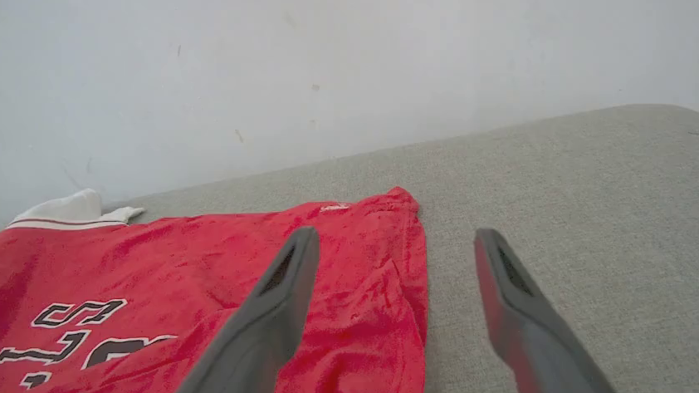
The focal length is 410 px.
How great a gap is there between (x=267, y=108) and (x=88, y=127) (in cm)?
24.9

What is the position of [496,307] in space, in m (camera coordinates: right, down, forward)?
(0.031, 0.024, 0.084)

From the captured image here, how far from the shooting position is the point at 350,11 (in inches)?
19.90

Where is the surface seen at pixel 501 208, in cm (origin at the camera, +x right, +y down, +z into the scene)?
(12.1, 1.0, 31.5)

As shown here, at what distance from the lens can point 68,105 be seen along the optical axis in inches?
22.92

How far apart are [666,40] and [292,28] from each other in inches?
20.16

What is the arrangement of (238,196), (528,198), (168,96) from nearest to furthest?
1. (528,198)
2. (238,196)
3. (168,96)

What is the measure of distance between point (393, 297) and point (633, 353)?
5.24 inches

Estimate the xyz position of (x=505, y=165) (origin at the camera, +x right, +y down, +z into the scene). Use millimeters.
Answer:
(146, -29, 372)

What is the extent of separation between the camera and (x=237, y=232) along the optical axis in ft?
1.162

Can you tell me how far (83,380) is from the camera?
0.255m

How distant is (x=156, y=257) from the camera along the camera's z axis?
34.6cm

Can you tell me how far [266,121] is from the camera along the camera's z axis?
0.593 m

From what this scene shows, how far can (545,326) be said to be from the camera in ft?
0.241

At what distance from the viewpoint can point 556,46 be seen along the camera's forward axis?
1.722ft

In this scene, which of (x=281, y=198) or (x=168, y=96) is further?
(x=168, y=96)

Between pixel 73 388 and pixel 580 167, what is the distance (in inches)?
15.83

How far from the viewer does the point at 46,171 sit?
0.643 m

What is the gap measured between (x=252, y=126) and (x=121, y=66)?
0.572 feet

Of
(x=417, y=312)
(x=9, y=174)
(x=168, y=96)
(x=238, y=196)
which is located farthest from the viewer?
(x=9, y=174)

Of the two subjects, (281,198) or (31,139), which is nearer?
(281,198)

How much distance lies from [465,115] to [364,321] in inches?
16.94

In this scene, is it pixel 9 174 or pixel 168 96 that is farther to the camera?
pixel 9 174
